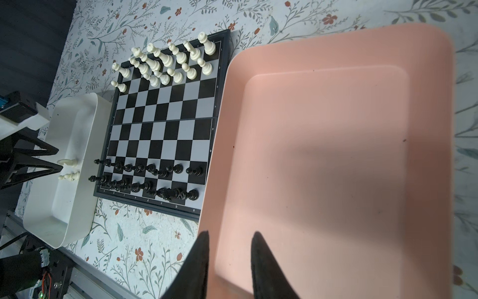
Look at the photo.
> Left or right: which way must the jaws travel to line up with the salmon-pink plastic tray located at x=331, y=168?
Right
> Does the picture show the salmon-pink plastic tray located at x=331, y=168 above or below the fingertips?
Above
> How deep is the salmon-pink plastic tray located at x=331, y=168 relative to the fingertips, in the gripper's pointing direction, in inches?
3.2 in
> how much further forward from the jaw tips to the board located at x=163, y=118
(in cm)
19.2 cm
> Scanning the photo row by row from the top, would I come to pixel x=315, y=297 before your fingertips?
No
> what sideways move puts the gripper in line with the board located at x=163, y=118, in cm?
Left 10.2 cm
